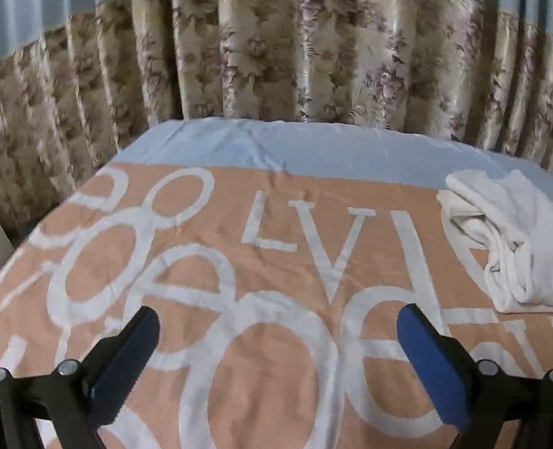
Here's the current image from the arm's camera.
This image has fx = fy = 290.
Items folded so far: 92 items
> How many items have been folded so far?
92 items
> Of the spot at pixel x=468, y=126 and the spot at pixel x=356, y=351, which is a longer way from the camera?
spot at pixel x=468, y=126
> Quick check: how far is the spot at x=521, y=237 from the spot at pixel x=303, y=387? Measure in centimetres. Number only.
26.4
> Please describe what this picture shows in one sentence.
Two dark gripper fingers are positioned over a surface covered with an orange-brown, white-lettered fabric, with a crumpled white cloth on the right and a curtain behind.
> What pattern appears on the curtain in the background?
The curtain has a floral pattern.
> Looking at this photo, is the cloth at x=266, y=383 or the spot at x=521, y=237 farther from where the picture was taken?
spot at x=521, y=237
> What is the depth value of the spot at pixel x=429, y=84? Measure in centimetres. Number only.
70.9
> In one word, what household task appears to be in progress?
Laundry
